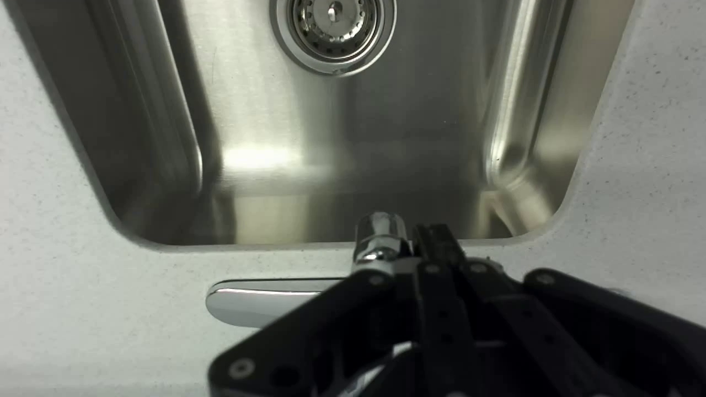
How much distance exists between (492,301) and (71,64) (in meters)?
0.342

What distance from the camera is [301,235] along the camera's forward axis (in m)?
0.396

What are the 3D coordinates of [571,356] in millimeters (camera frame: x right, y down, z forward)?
(44, 32, 82)

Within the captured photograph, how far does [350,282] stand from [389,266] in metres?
0.028

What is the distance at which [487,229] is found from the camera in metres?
0.381

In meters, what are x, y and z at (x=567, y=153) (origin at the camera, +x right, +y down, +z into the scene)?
(0.172, -0.037, 0.326)

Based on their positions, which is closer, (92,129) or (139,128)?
(92,129)

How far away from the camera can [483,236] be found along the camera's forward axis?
371 mm

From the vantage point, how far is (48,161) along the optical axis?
304 millimetres

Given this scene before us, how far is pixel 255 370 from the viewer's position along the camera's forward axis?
3.37 inches

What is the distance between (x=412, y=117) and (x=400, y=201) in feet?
0.321

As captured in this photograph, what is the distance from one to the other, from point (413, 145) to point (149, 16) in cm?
30.0

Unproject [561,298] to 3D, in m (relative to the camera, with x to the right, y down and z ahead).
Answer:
(0.057, 0.027, 0.112)

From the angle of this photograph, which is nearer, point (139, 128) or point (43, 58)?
point (43, 58)

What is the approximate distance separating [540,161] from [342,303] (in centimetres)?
33.7

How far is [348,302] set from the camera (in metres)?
0.108

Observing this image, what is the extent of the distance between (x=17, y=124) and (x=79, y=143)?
0.124 feet

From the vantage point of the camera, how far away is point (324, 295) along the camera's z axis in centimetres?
11.3

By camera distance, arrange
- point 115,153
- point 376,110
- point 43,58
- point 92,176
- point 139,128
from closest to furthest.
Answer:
point 43,58, point 92,176, point 115,153, point 139,128, point 376,110

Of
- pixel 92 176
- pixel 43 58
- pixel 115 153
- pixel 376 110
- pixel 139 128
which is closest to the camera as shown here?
pixel 43 58

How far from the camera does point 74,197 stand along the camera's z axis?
323mm

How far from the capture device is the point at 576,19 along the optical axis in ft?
1.059
